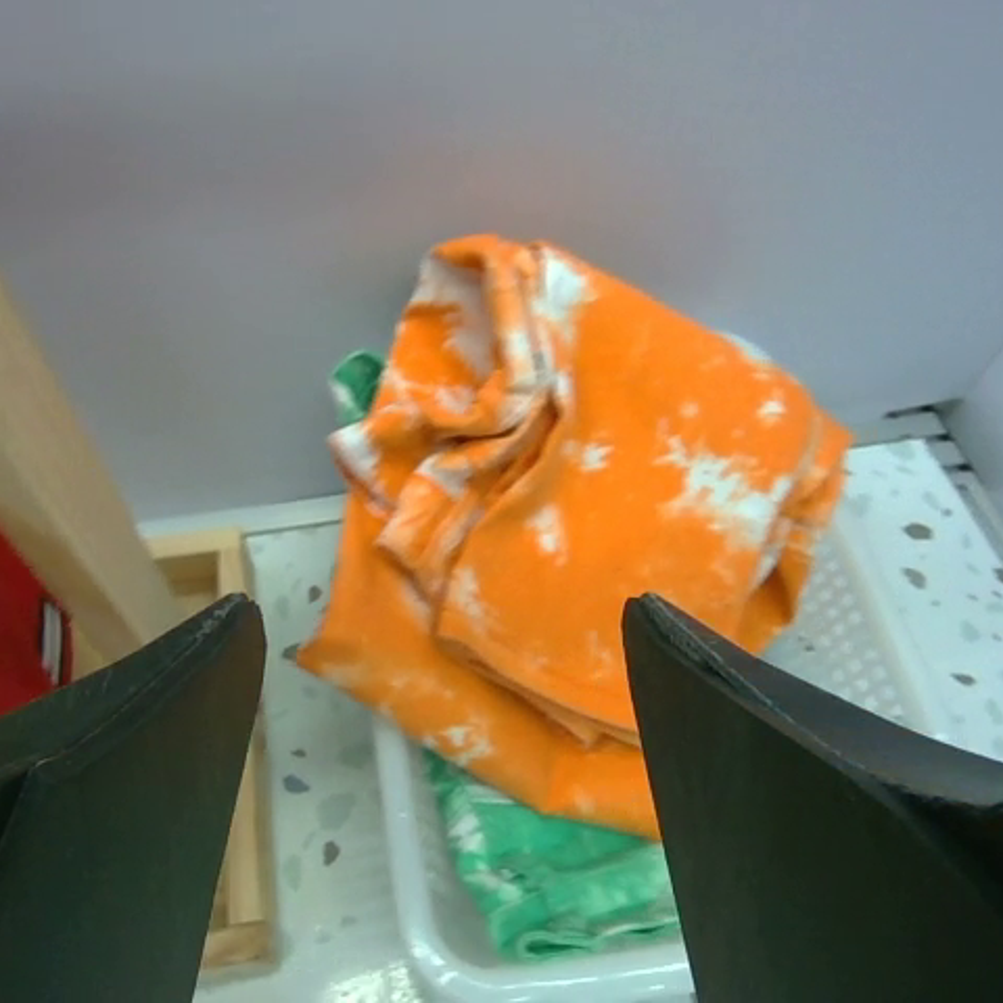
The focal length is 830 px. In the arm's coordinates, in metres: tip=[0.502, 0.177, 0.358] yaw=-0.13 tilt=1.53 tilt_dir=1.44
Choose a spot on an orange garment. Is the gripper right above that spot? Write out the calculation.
Orange garment: at (567, 450)
Going straight down, the gripper lands at: (451, 912)
Offset right in the picture ≈ 0.059 m
Offset up in the picture ≈ 0.200 m
Picture right, in the arm's axes = (cos(yaw), sin(yaw)) = (cos(-0.13), sin(-0.13)) = (0.992, -0.130)
Picture up, in the arm's axes = (-sin(yaw), cos(yaw)) = (0.130, 0.992)
Move = offset right × picture right + offset up × picture up = 0.059 × (0.992, -0.130) + 0.200 × (0.130, 0.992) = (0.085, 0.191) m
Target = tip + move = (0.502, 0.177) + (0.085, 0.191) = (0.587, 0.368) m
Length of the move = √(0.085² + 0.191²) = 0.209 m
Lined up (within 0.02 m)? 0.209 ≥ 0.02, so no
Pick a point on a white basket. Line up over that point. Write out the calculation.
White basket: at (841, 648)
Going straight down, the gripper lands at: (451, 912)
Offset right in the picture ≈ 0.209 m
Offset up in the picture ≈ 0.134 m
Picture right, in the arm's axes = (cos(yaw), sin(yaw)) = (cos(-0.13), sin(-0.13)) = (0.992, -0.130)
Picture up, in the arm's axes = (-sin(yaw), cos(yaw)) = (0.130, 0.992)
Move = offset right × picture right + offset up × picture up = 0.209 × (0.992, -0.130) + 0.134 × (0.130, 0.992) = (0.225, 0.106) m
Target = tip + move = (0.502, 0.177) + (0.225, 0.106) = (0.727, 0.283) m
Length of the move = √(0.225² + 0.106²) = 0.249 m
Lined up to begin with (within 0.02 m)? 0.249 ≥ 0.02, so no
